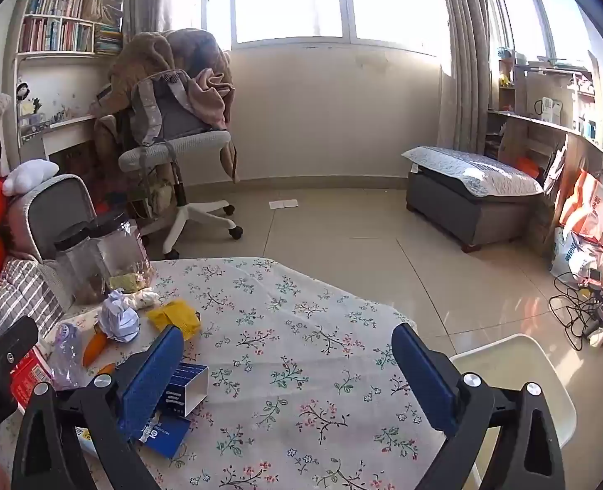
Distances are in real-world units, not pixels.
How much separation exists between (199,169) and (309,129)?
2.782 ft

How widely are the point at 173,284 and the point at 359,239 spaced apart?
84.7 cm

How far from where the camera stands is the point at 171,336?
0.302ft

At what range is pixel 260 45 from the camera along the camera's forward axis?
1.30 meters

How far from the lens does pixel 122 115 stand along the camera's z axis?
0.88 meters

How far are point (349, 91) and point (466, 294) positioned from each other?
55.32 inches

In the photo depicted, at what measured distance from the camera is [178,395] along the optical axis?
0.692 ft

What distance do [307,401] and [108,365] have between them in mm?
290

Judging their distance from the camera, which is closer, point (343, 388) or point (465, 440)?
point (465, 440)

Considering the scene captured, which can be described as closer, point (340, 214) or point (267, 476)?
point (267, 476)

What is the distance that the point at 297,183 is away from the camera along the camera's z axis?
5.810ft

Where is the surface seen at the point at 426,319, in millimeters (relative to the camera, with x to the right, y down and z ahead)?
(380, 220, 689)

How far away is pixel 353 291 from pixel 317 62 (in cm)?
145.6

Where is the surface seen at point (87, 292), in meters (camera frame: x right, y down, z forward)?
(-0.445, 0.095, 0.391)

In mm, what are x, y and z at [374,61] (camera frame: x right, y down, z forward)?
(502, -1230, 1346)

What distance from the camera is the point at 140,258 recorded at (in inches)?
17.33

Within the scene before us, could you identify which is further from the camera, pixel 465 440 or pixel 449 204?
pixel 449 204

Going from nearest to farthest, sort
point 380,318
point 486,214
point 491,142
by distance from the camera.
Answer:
point 380,318
point 486,214
point 491,142

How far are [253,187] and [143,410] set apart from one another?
1804 mm

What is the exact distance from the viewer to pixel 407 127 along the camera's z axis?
1560 mm

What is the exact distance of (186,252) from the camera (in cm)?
108.0

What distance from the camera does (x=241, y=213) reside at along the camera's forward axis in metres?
1.43

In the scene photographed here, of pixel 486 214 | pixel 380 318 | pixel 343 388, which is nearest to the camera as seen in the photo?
pixel 343 388
